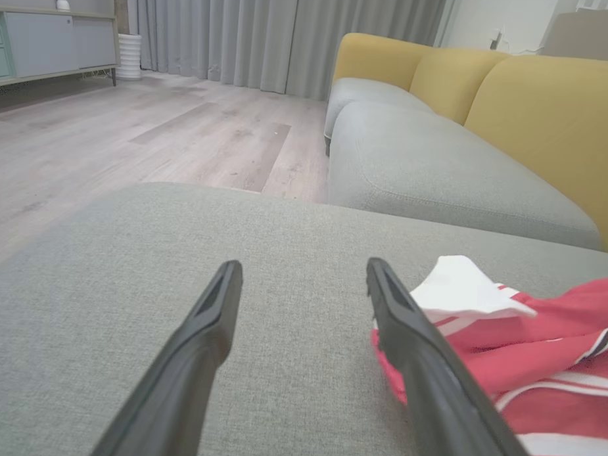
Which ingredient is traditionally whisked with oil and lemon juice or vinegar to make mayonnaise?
Egg yolk
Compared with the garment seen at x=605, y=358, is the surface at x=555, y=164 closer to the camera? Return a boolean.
false
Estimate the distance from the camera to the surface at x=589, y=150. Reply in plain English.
The depth is 816 millimeters.
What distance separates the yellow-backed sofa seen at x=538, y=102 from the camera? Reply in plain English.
Around 1063 millimeters.
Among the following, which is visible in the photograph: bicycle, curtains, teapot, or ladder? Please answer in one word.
Curtains
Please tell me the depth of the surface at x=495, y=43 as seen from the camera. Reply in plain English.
Maybe 2061 millimeters.
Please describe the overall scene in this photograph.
The photograph shows an indoor living space with a grey and yellow sofa, a pale wooden floor and grey curtains in the background. A red and white garment lies crumpled on a grey upholstered surface in the foreground. Two dark gripper fingers extend into the view from the bottom.
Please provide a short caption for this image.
Gripper approaching a crumpled garment
